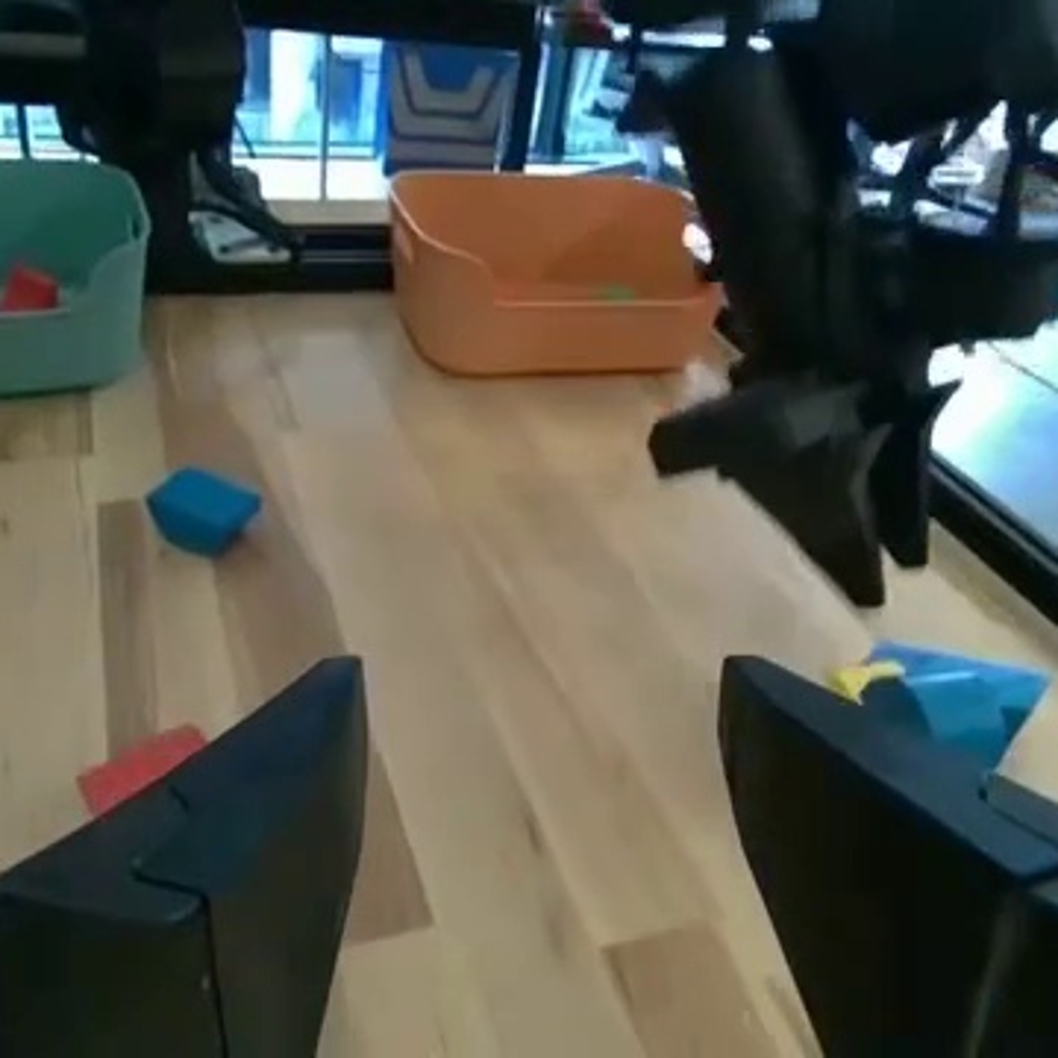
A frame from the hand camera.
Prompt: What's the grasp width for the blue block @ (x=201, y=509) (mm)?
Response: 40 millimetres, roughly.

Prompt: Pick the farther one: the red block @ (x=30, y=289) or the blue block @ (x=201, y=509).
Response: The red block, it's more distant.

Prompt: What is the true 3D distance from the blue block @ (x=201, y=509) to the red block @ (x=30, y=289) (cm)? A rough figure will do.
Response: 22 centimetres

